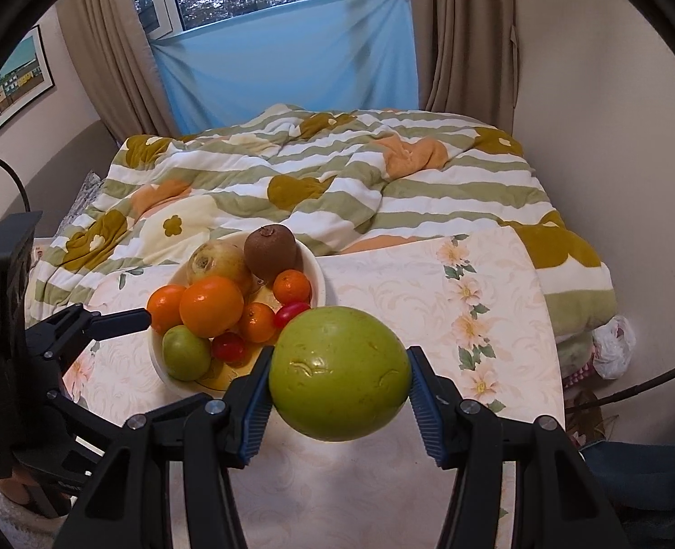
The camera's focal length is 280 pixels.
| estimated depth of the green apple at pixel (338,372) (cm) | 8.2 |
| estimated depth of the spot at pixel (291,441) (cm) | 20.1 |
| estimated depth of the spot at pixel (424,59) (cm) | 90.6 |
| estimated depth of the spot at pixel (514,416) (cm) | 18.1 |
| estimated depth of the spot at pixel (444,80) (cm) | 93.8 |
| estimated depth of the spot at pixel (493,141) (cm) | 77.5 |
